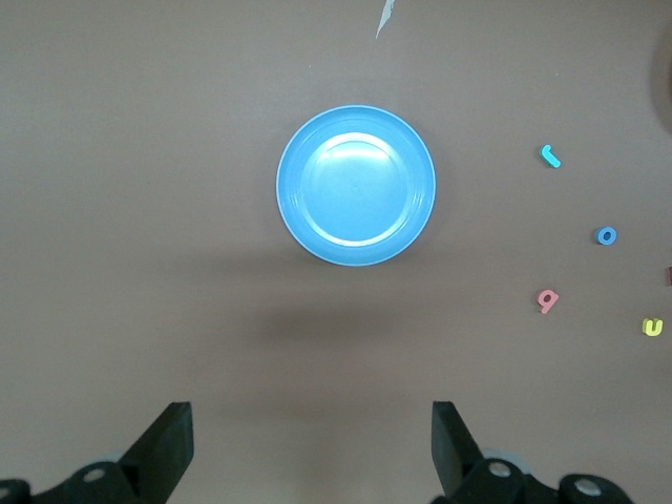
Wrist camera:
Tell me: the spot at pixel (142, 418) or the spot at pixel (49, 76), which is nearer the camera?
The spot at pixel (49, 76).
Camera distance of the spot at pixel (427, 206) (cm)?
About 51.5 cm.
How far is the spot at pixel (428, 268) from where the picture was taken (cm)?
About 55.5 cm.
What's the camera depth reading for the spot at pixel (133, 152) (cm)?
About 51.4 cm.
Find the depth of the spot at pixel (407, 149). In cm, please.
About 51.1 cm.
depth of the spot at pixel (403, 299)
In cm, please.
About 56.2 cm.
The spot at pixel (428, 268) from the spot at pixel (427, 206), distance (cm)?
About 9.0 cm.
